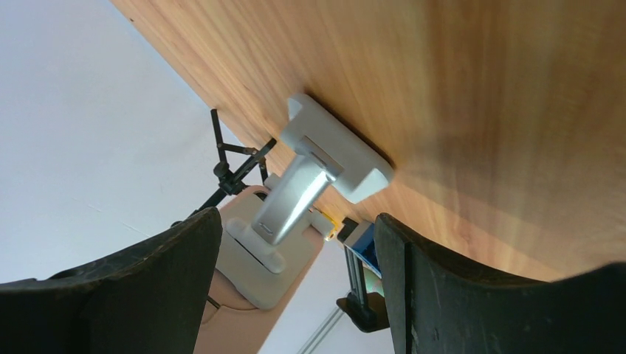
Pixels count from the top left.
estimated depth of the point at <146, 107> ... 0.463m.
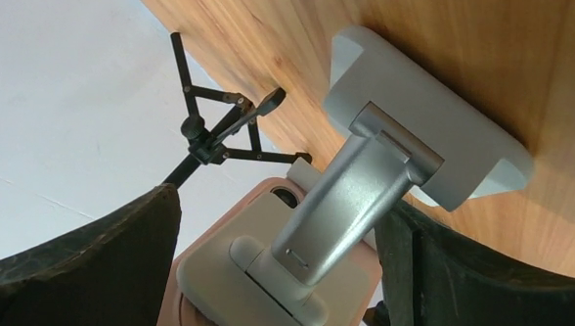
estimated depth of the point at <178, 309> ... 0.156m.
